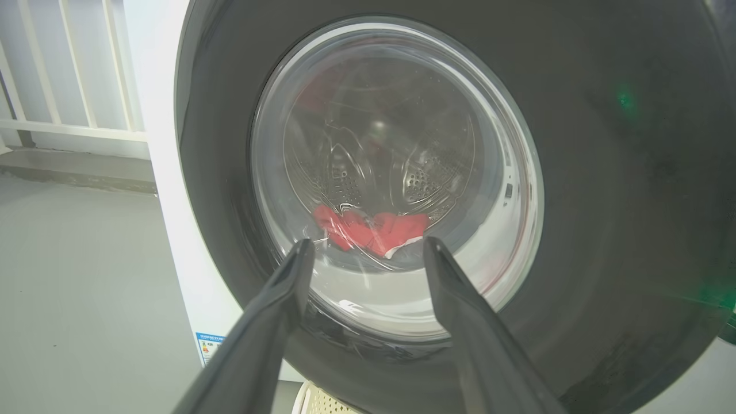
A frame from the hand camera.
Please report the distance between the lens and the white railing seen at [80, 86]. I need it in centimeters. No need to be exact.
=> 105
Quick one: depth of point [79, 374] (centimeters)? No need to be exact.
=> 54
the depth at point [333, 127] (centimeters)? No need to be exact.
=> 40
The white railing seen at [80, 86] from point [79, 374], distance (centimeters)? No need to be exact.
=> 115
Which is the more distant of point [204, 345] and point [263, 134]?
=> point [204, 345]
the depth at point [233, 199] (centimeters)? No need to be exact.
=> 37
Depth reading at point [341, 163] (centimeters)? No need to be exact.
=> 43
